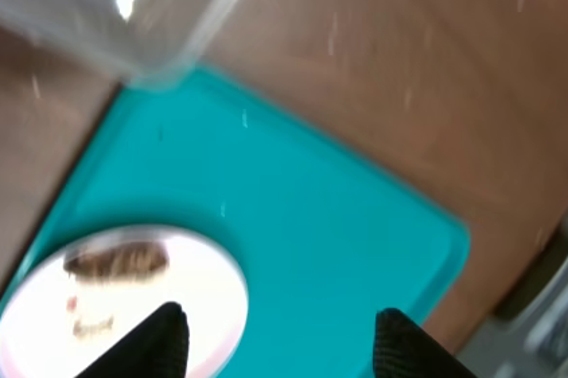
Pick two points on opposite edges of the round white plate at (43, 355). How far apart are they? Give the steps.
Real size ≈ 18.4 cm
Edge pixels: (0, 319), (246, 310)
Size in the image = √((246 - 0)² + (319 - 310)²) = 246 px
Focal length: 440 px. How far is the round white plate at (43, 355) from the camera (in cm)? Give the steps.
Distance = focal length · real size / size in the image = 440 · 18.4 / 246 = 32.9 cm
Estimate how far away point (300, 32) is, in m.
0.315
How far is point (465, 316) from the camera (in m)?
0.567
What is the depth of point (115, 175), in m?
0.299
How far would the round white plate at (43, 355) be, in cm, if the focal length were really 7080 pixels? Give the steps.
Distance = focal length · real size / size in the image = 7080 · 18.4 / 246 = 529.6 cm
